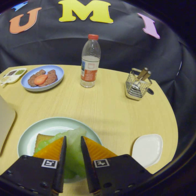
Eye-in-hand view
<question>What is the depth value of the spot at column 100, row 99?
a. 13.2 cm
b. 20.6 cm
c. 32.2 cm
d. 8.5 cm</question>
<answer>c</answer>
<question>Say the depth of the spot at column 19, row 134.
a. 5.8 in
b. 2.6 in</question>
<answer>a</answer>
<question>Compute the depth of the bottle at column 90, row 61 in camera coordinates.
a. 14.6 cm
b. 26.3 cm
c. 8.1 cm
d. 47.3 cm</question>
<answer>b</answer>
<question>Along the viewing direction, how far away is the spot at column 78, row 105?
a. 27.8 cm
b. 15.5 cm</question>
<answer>a</answer>
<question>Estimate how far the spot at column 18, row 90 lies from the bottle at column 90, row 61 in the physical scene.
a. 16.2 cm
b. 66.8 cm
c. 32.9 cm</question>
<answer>c</answer>
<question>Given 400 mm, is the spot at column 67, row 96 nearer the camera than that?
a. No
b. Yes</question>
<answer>b</answer>
